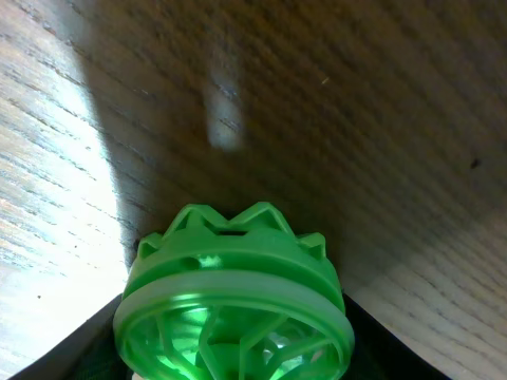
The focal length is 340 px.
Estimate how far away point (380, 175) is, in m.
0.070
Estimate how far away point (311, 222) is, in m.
0.079
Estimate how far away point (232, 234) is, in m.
0.069
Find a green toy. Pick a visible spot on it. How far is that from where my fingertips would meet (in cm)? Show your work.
Where the fingertips would meet: pixel (223, 312), depth ~ 9.5 cm
Green toy: pixel (229, 312), depth ~ 6.5 cm
Forward = object depth - fingertip depth = 6.5 - 9.5 = -3.0 cm
Right of the fingertips ~ 0.2 cm
Down from the fingertips ~ -1.0 cm
Straight-line distance = sqrt(forward**2 + right**2 + down**2) = sqrt((-3.0)**2 + 0.2**2 + (-1.0)**2) = 3.2 cm
